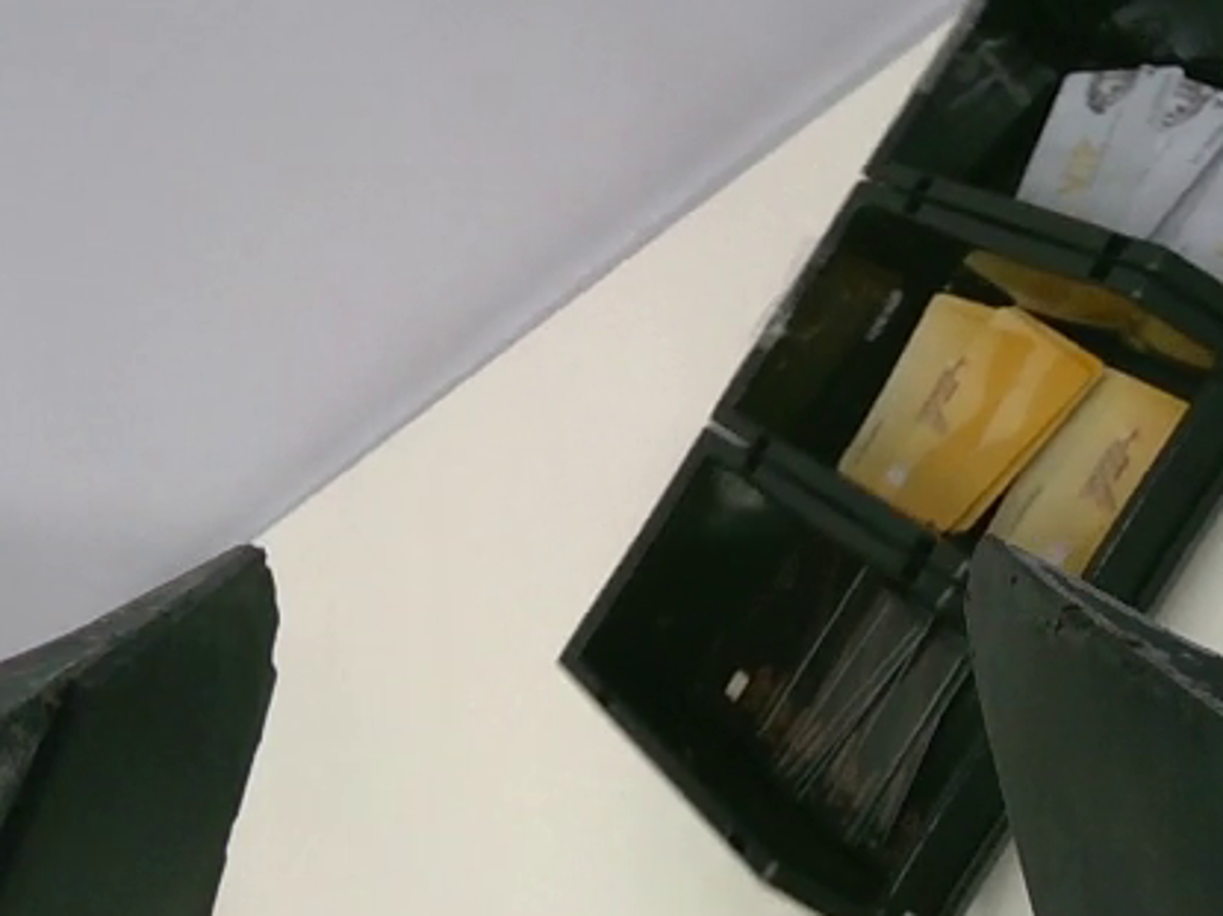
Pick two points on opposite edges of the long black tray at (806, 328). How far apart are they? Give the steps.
Physical size ≈ 18.3 cm
Edges: (808, 264), (1210, 520)
Size in the image = √((1210 − 808)² + (520 − 264)²) = 477 px
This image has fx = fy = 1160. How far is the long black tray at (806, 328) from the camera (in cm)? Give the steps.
Distance from the camera = focal length × physical size ÷ size in the image = 1160 × 18.3 ÷ 477 = 44.5 cm
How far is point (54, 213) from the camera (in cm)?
62.4
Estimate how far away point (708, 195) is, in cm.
68.1
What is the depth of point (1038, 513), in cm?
45.1
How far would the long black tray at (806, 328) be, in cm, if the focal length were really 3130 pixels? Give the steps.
Distance from the camera = focal length × physical size ÷ size in the image = 3130 × 18.3 ÷ 477 = 120.1 cm
